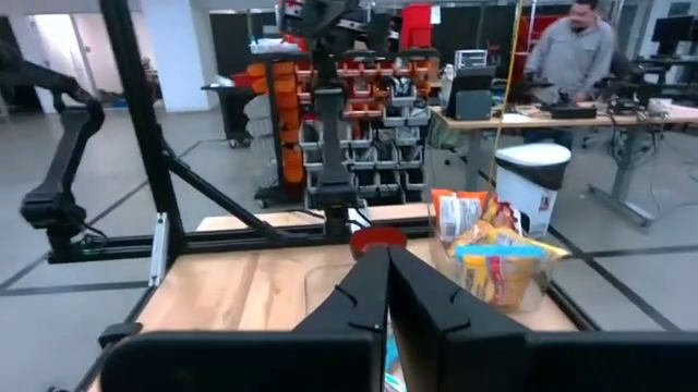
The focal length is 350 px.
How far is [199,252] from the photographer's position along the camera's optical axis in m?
0.790

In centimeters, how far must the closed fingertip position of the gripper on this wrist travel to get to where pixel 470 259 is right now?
46.5

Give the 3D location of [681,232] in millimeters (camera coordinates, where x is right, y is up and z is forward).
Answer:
(2220, -230, 2351)

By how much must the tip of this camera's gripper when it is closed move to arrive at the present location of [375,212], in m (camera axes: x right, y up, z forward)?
(0.054, -0.020, 0.821)

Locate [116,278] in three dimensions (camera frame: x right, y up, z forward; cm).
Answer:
(-141.7, -48.2, 211.0)

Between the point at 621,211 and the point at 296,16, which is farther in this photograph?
the point at 621,211

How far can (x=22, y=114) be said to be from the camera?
17.091ft

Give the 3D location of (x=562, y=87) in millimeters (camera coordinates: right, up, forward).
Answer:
(1519, 797, 2517)

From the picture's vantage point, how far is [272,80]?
255.1cm

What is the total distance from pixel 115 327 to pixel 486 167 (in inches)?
116.52

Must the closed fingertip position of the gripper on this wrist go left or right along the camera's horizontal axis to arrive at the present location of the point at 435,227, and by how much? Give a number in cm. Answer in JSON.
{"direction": "right", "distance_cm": 16.8}

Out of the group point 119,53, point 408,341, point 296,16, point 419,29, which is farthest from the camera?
point 419,29

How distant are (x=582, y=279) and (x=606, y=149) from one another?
2678mm

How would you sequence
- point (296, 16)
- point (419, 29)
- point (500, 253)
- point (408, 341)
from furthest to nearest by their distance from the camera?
point (419, 29) → point (500, 253) → point (296, 16) → point (408, 341)

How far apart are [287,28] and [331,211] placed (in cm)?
41.1

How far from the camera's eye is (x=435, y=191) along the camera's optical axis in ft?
2.421

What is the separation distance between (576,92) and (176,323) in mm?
2857

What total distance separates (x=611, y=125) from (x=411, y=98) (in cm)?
124.9

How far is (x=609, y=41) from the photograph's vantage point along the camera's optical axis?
7.704 ft

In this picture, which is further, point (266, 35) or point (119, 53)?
point (266, 35)

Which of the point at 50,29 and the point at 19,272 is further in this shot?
the point at 50,29

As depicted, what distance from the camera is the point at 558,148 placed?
7.300 feet

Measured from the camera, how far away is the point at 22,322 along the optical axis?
69.88 inches

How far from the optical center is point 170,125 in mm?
5143

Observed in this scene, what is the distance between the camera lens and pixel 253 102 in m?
2.699

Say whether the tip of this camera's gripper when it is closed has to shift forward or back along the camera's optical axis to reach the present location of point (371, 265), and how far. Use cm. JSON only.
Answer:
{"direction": "back", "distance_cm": 2.2}

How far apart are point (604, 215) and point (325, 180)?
2719 millimetres
